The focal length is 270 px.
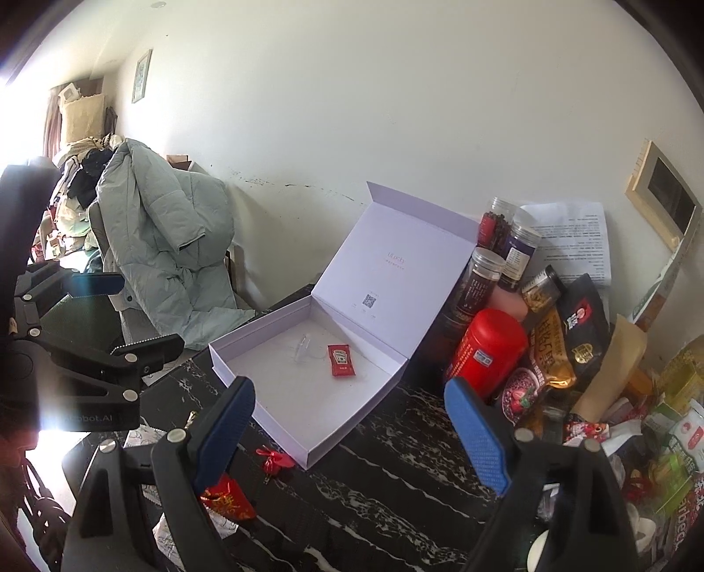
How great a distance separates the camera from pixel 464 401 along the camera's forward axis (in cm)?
9.2

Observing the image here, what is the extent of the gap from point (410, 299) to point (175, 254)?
734mm

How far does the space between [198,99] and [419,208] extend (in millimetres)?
1067

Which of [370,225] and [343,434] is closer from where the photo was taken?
[343,434]

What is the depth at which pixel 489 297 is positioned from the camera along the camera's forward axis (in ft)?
1.35

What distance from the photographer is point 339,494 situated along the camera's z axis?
0.28 metres

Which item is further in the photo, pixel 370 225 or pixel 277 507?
pixel 370 225

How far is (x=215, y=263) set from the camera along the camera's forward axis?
2.992 ft

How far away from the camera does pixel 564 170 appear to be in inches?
13.57

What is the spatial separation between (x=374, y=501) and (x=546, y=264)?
50.3 cm

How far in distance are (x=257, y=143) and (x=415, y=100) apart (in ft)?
1.68

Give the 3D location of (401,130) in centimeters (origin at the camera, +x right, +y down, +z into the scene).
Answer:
(11.3, -38.1, 49.3)

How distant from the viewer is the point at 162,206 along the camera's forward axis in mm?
632

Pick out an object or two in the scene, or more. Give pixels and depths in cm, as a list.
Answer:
- dark marble table [396,474]: 31.4 cm

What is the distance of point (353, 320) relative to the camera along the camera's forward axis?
18.63 inches

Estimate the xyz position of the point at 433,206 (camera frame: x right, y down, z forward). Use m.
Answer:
(0.139, -0.163, 0.412)

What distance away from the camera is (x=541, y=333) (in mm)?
381

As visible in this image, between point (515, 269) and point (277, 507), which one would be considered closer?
point (277, 507)
